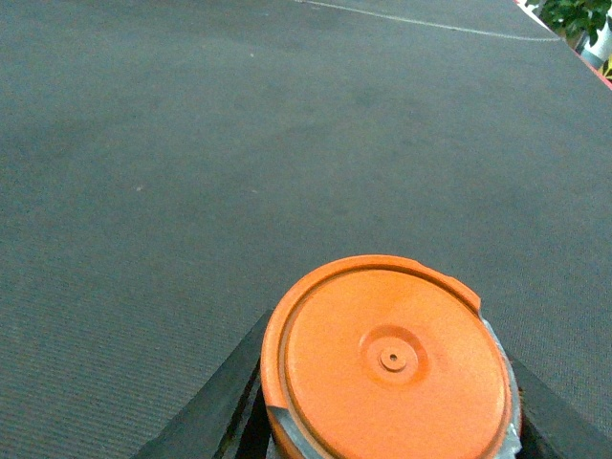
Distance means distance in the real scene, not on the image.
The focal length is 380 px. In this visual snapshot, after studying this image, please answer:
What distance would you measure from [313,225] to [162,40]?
55.2 centimetres

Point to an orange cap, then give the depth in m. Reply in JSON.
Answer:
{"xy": [386, 364], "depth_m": 0.066}

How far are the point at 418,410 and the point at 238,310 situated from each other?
7.95 inches

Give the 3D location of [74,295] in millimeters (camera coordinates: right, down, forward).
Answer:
(-155, 39, 247)

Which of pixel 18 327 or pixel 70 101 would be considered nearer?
pixel 18 327

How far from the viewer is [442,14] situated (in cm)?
109.1

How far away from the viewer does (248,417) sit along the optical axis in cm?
6.3

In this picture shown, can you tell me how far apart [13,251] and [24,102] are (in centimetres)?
27.4

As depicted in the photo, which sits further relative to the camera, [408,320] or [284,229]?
[284,229]

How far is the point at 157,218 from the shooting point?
0.313m

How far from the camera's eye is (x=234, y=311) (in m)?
0.251

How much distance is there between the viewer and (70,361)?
213 millimetres

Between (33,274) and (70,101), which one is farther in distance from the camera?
(70,101)

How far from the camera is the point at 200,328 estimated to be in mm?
238

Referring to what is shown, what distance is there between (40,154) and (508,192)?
1.570 feet

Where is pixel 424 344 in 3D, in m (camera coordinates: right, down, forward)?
(0.020, 0.019, 0.067)

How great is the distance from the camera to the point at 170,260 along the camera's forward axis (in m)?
0.279

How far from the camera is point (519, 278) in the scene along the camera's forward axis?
30.5 centimetres
